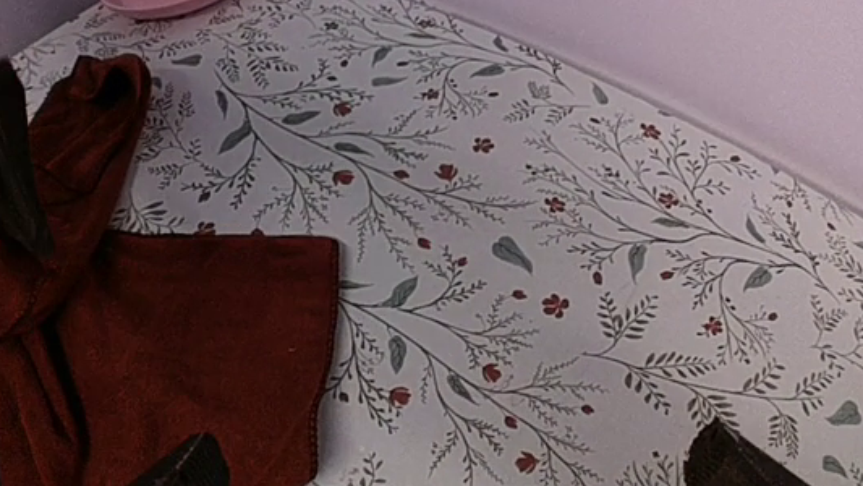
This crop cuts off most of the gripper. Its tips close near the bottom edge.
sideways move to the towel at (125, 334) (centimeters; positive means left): +20
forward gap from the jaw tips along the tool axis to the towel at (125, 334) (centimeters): 16
